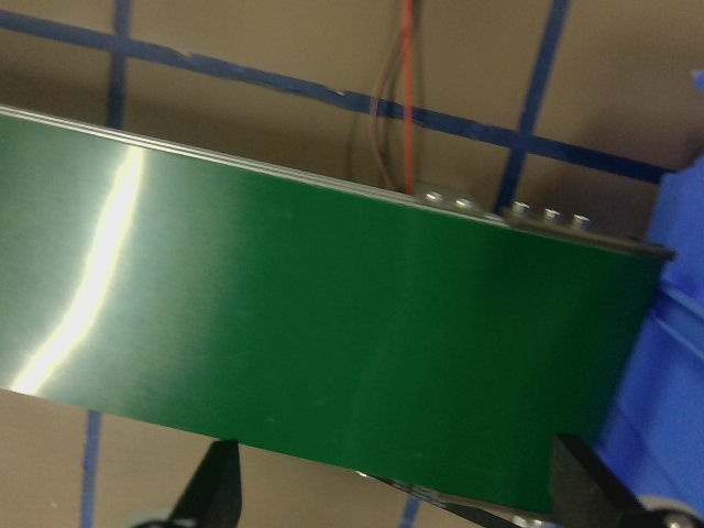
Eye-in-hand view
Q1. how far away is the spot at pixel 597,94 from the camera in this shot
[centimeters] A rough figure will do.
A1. ~29 centimeters

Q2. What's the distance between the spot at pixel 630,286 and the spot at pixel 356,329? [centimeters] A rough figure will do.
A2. ~13 centimeters

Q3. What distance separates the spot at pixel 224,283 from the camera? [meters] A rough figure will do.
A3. ~0.26 meters

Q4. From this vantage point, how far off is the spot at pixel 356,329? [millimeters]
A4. ~258 millimeters

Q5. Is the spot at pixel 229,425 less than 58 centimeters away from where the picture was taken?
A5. yes

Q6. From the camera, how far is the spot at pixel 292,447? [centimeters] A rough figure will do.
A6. ~28 centimeters

